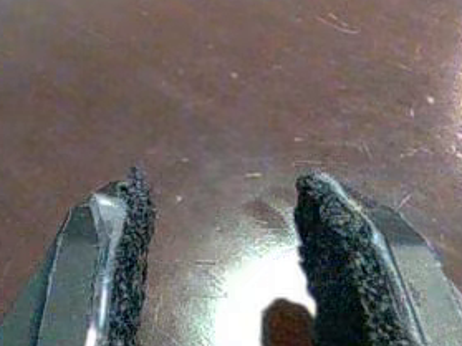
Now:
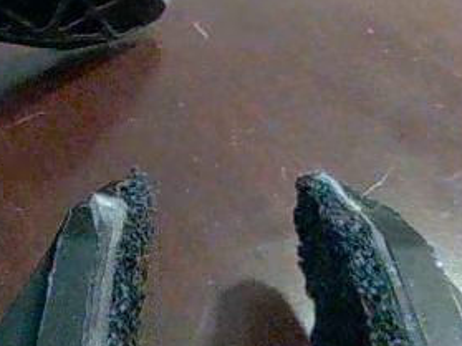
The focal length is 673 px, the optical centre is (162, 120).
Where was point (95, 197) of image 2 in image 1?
on the gripper
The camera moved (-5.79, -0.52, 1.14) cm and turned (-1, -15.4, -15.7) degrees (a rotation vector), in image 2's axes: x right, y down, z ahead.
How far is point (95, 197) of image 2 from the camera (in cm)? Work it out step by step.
In image 1: it moves with the camera, so can't triangulate
Estimated depth ≈ 9.3 cm
